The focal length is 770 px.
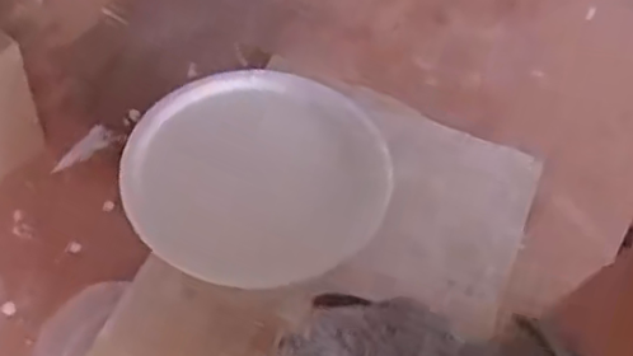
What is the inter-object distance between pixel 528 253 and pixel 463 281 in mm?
53

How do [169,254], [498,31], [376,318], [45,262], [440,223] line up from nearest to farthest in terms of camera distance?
[376,318]
[169,254]
[45,262]
[440,223]
[498,31]

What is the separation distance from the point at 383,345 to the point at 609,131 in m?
0.419

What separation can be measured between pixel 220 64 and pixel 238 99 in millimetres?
128

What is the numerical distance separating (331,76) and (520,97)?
0.508ft

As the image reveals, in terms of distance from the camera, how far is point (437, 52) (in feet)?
2.165

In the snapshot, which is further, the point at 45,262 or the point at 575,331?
the point at 45,262

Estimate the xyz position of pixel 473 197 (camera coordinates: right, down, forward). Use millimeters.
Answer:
(116, 15, 589)

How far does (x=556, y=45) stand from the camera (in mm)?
675

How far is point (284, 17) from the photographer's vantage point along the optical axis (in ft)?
2.198

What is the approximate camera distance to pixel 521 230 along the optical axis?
57.8 centimetres

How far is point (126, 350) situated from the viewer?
490mm

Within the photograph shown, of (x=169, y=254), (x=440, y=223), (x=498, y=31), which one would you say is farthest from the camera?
(x=498, y=31)

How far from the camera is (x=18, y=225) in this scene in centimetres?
53.7

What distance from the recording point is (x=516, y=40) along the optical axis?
67.4 centimetres

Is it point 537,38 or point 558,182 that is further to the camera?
point 537,38

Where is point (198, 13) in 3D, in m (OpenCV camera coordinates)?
(-0.102, -0.142, 0.662)

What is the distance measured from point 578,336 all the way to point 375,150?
246mm

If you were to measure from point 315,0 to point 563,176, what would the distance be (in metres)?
0.258

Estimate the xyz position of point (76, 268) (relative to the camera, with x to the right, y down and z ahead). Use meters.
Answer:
(-0.165, 0.063, 0.522)

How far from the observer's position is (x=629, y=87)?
2.171ft

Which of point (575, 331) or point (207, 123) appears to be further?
point (207, 123)

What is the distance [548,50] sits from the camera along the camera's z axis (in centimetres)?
67.2
